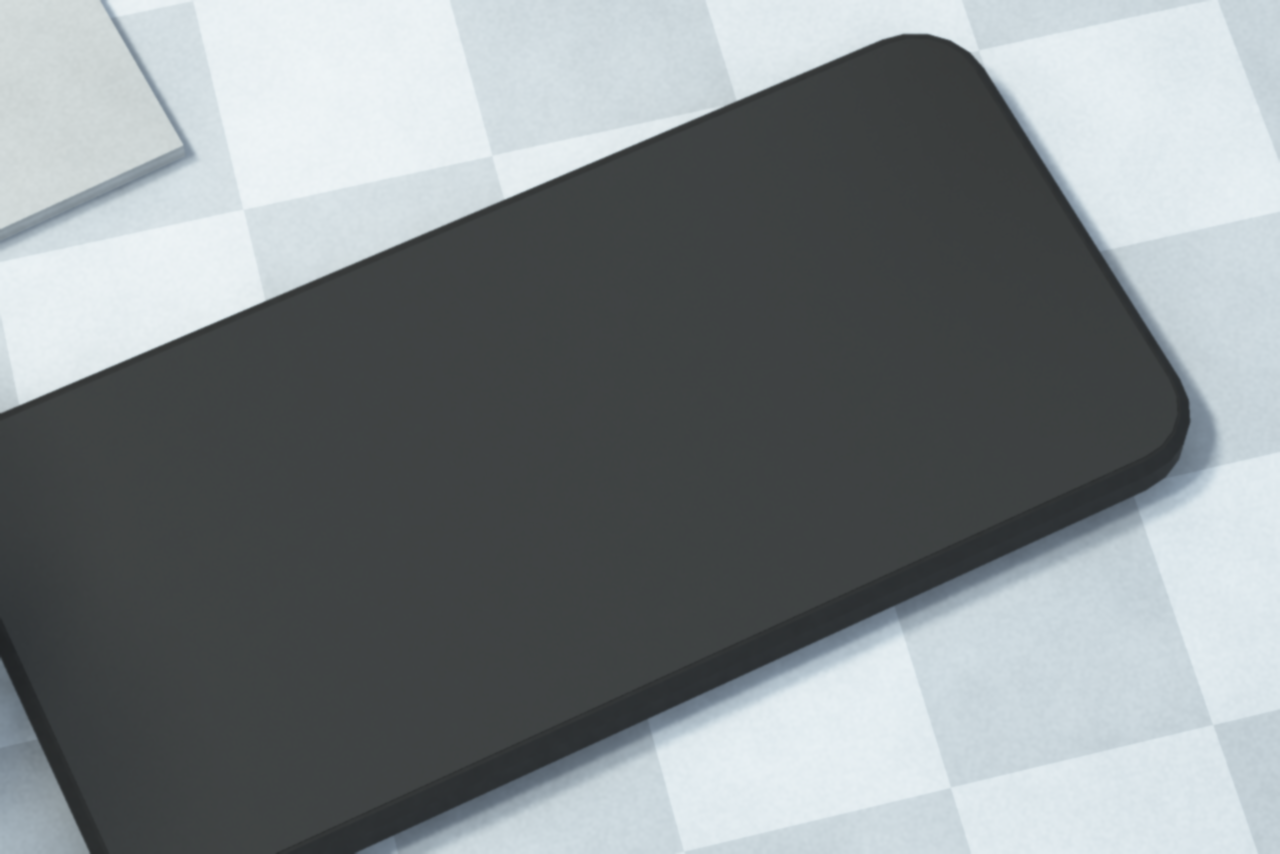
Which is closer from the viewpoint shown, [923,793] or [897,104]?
[923,793]

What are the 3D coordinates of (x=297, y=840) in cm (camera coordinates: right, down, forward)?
(-4.4, 5.3, 48.7)

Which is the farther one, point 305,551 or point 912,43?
point 912,43

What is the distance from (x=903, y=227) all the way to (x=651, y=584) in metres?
0.064

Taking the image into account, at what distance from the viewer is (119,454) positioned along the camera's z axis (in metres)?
0.511

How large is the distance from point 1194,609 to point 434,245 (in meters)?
0.115

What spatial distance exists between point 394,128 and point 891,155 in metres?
0.071

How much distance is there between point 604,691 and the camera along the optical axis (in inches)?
19.53

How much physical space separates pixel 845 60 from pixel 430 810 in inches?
4.92

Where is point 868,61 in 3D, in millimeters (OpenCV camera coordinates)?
(32, -52, 540)

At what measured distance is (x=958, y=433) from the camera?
0.513 meters

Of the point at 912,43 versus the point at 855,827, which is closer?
the point at 855,827

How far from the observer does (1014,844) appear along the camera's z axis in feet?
1.626

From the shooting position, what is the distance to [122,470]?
0.510m

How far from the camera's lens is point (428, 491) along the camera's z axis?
1.670 feet

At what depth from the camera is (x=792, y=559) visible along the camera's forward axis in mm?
505

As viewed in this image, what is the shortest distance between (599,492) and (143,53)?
9.9cm

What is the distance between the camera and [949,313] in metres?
0.521

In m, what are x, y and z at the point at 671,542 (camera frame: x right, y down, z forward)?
(0.004, 0.015, 0.506)

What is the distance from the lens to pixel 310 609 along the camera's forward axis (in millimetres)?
501
